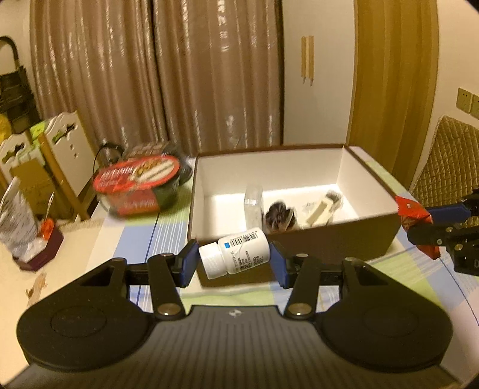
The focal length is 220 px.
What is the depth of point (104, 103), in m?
1.263
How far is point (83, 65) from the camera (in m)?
1.062
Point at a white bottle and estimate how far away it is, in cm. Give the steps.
Location: (236, 253)
Opposite edges: (203, 264), (267, 242)
Apparent size = √((267 - 203)² + (264 - 242)²) = 68 px
Actual size ≈ 4.5 cm
Distance = focal length × actual size / apparent size = 220 × 4.5 / 68 = 14.6 cm
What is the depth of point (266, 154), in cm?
46.5
